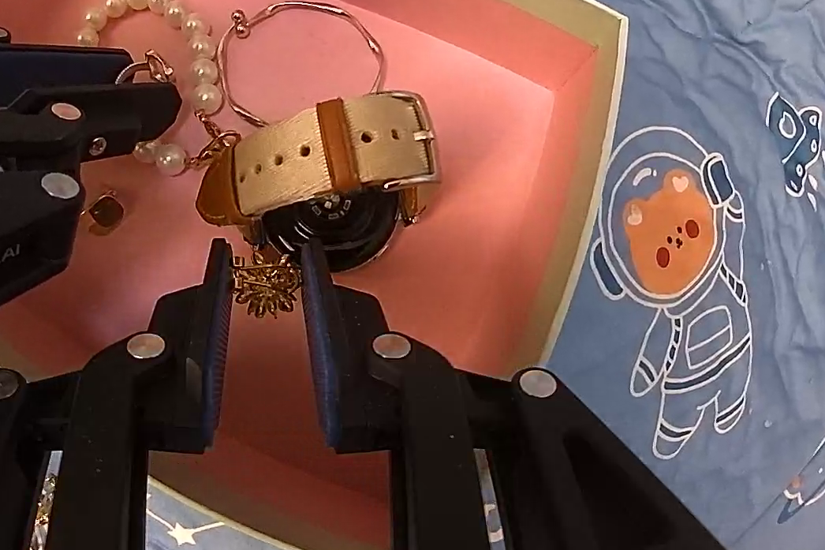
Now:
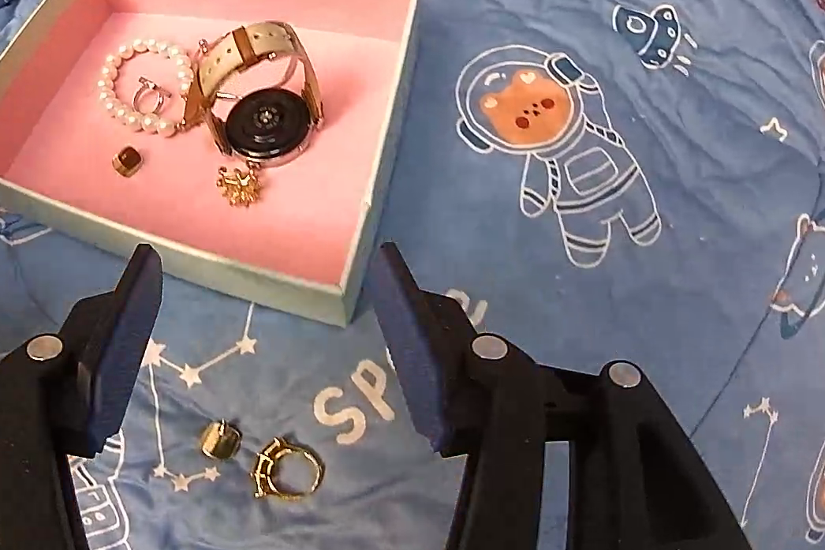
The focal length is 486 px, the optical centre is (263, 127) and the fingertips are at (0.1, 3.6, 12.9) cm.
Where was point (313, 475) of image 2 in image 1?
out of view
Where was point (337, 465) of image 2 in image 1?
out of view
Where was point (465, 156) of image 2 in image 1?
[593, 301]
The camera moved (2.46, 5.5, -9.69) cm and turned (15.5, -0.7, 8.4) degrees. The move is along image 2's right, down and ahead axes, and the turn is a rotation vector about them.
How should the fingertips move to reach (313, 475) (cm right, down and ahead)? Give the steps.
Match in image 1: out of view, so can't triangulate
Estimated depth ~ 13.9 cm
Right of the camera ~ 1.8 cm
Down from the camera ~ 12.3 cm
Offset = (right, down, depth) - fingertips = (1.8, 12.3, 13.9) - (0.1, 3.6, 12.9) = (1.7, 8.7, 1.0) cm
Between the fingers? no
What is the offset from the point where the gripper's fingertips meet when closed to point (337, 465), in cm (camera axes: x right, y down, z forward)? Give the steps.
Match in image 1: out of view, so can't triangulate
Estimated depth ~ 13.9 cm
Right of the camera ~ 2.6 cm
Down from the camera ~ 11.9 cm
Offset = (right, down, depth) - fingertips = (2.6, 11.9, 13.9) - (0.1, 3.6, 12.9) = (2.5, 8.3, 1.0) cm
Between the fingers? no
